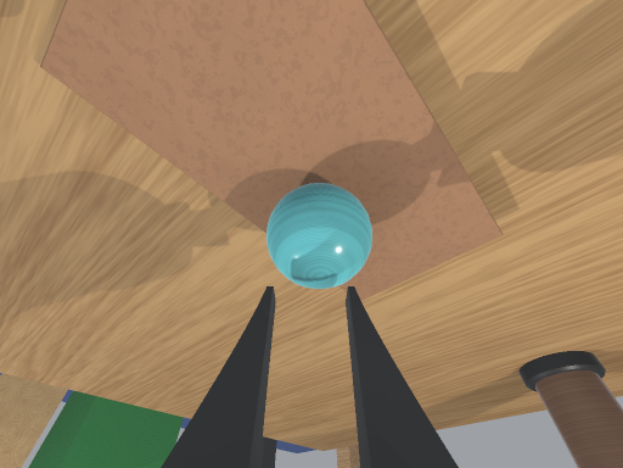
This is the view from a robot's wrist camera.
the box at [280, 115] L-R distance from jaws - left 1.5 centimeters
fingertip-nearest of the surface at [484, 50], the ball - the ball
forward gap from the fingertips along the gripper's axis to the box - 6.5 centimeters
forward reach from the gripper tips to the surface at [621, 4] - 8.6 centimeters
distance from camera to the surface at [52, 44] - 11.7 centimeters
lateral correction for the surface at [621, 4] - right
